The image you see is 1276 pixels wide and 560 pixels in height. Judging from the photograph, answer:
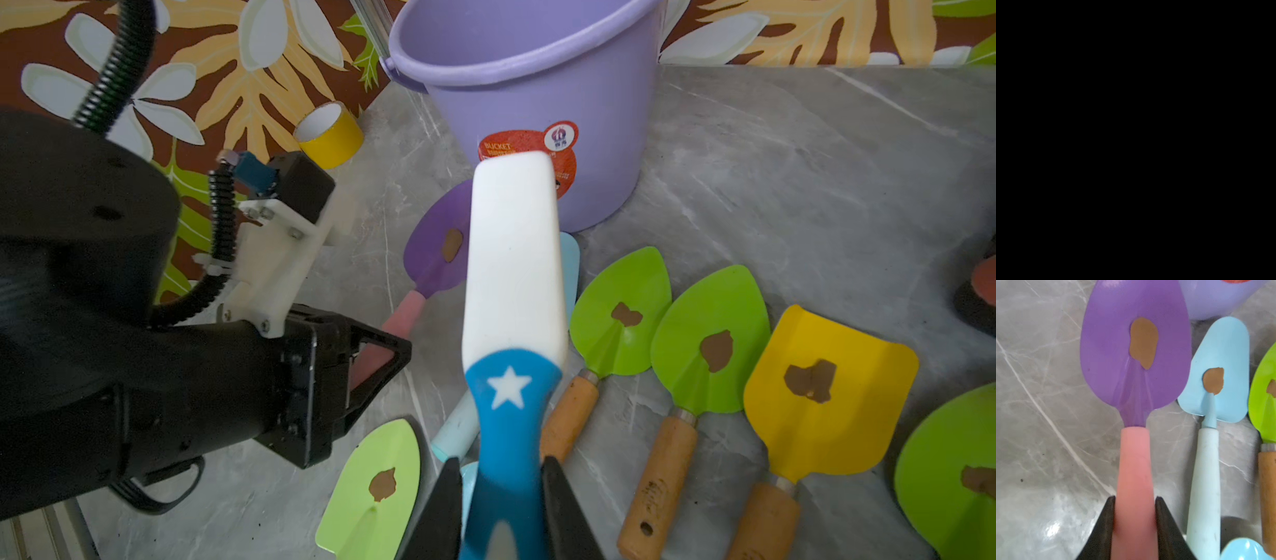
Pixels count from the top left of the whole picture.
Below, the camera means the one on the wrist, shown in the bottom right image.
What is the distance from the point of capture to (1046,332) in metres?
0.15

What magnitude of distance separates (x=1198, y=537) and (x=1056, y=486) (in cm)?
12.3

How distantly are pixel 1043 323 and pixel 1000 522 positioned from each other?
16.9cm

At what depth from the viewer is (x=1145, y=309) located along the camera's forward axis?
10.3 centimetres

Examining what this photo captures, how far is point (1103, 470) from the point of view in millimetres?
143

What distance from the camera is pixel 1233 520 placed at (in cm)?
15.5

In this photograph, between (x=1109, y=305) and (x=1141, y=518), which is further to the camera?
(x=1109, y=305)

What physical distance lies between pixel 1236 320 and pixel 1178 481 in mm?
150

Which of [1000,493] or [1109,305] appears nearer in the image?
[1109,305]

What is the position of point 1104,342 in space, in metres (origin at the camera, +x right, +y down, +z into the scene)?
(-0.020, -0.047, 0.100)

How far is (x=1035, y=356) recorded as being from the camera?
0.472 feet

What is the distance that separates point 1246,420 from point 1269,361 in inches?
2.33

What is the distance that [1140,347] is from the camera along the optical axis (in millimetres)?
105

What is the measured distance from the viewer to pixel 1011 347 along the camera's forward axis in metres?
0.14

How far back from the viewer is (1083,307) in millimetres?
153

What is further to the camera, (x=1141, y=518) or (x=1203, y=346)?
(x=1203, y=346)

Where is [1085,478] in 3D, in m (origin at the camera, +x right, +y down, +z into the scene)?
(-0.045, 0.049, 0.141)

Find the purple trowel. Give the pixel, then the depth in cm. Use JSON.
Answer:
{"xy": [1109, 352], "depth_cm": 10.1}
